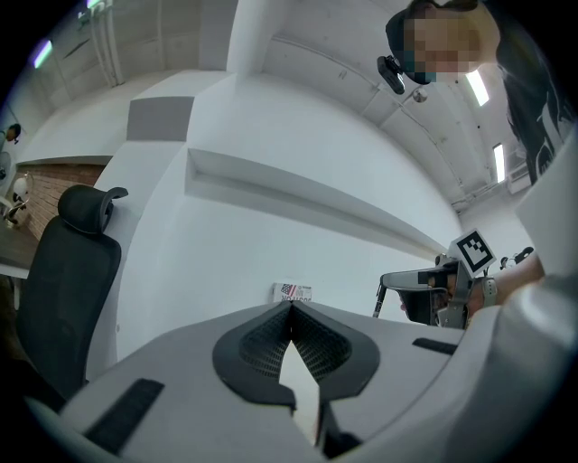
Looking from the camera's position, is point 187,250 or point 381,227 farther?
point 381,227

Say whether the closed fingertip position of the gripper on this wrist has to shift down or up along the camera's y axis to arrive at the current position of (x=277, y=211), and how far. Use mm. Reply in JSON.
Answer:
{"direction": "up", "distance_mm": 159}

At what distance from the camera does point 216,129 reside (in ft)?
1.82

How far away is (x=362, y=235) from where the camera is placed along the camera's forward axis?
2.779ft

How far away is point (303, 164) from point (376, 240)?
719mm

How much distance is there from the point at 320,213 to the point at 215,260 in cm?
60.1

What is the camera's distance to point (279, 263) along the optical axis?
615 millimetres

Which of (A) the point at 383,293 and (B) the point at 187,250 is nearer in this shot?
(A) the point at 383,293

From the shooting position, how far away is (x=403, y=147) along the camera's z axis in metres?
1.68

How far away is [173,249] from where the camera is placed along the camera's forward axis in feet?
1.58

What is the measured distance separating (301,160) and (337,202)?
12.31 inches

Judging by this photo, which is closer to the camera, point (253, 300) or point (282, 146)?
point (253, 300)

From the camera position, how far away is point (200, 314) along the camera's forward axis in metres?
0.44

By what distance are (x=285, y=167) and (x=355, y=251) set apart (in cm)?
62.3

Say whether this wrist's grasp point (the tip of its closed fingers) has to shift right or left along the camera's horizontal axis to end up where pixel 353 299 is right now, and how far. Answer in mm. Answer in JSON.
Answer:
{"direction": "right", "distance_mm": 350}

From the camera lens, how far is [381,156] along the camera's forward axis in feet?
3.49

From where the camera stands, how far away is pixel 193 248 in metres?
0.52

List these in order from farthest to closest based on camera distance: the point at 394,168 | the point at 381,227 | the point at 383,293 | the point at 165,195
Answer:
1. the point at 394,168
2. the point at 381,227
3. the point at 165,195
4. the point at 383,293

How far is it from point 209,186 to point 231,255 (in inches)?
14.80

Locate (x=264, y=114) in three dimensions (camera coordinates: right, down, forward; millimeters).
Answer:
(-163, -756, 713)

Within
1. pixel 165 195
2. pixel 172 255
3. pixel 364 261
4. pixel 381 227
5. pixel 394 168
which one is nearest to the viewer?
pixel 165 195

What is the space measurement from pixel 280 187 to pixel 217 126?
1.594ft

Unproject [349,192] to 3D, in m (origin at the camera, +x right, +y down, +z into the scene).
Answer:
(0.323, -0.214, 0.689)

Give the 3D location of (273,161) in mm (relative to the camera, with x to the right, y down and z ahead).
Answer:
(-76, -327, 591)

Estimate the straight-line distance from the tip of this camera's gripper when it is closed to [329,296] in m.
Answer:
0.62

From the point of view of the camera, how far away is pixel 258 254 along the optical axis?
0.60 m

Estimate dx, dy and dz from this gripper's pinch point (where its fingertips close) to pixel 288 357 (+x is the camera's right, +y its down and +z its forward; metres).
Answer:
(-0.011, 0.382, 0.261)
